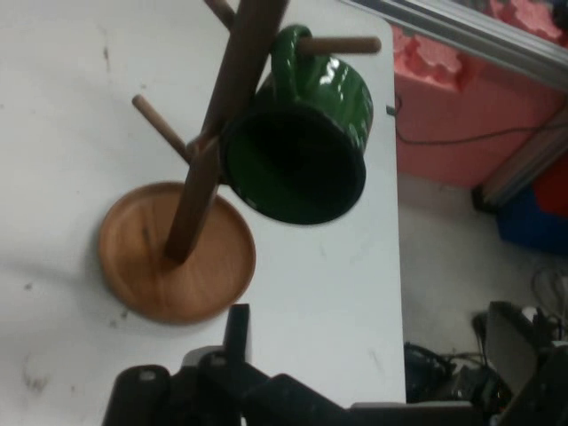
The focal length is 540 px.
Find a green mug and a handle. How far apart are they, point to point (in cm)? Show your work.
Green mug: at (293, 151), depth ≈ 38.0 cm
Handle: at (285, 48), depth ≈ 29.1 cm
Difference across the image ≈ 4.6 cm
Depth difference = 38.0 − 29.1 = 8.9 cm
Total distance = √(difference across the image² + depth difference²) = √(4.6² + 8.9²) = 10.0 cm
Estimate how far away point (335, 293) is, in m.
0.566
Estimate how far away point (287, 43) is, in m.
0.291
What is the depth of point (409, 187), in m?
1.496
